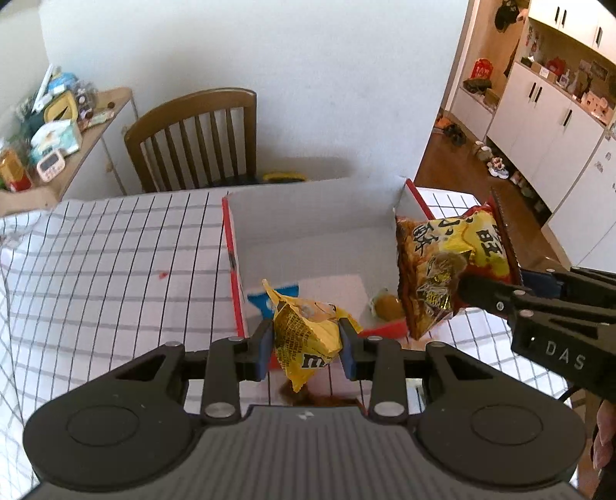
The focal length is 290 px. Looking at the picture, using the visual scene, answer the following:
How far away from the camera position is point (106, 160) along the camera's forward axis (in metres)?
0.700

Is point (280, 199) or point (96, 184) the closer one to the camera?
point (280, 199)

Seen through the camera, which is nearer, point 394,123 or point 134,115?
point 134,115

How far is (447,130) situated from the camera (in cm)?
225.1

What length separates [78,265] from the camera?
403 mm

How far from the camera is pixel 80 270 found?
0.397 m

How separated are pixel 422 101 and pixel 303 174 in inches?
25.39

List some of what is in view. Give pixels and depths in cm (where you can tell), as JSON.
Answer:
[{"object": "red box", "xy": [236, 269], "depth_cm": 31.0}, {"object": "yellow candy bag", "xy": [303, 330], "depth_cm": 12.7}, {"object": "blue-and-white packet", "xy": [259, 302], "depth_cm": 36.0}, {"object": "brown wrapper", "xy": [319, 400]}, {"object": "checked tabletop", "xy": [115, 269], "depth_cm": 40.7}, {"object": "small brown-yellow snack", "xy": [387, 305], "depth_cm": 37.3}]

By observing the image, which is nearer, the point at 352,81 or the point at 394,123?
the point at 352,81

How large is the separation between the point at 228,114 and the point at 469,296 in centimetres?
94.0

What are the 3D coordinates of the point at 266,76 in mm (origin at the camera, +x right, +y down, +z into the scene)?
(-140, -655, 897)

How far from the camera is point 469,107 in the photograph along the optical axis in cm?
217.2

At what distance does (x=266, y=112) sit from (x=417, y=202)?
2.783 ft

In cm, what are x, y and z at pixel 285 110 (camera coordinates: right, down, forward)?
(-7.5, -57.0, 102.7)

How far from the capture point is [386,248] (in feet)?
1.524

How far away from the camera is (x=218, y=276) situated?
0.415m

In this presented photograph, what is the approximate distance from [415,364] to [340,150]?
1.245 m

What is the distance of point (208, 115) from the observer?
0.846m
